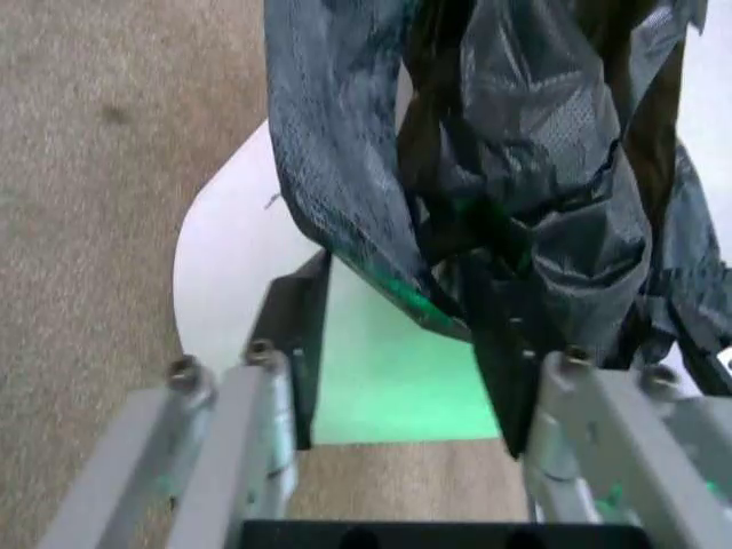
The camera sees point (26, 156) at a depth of 10 in.
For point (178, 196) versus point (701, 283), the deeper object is point (178, 196).
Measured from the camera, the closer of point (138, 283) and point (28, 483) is point (28, 483).
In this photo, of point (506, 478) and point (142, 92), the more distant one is point (506, 478).
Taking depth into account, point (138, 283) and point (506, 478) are 34 in apart.
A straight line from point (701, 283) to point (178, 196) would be 15 in long.
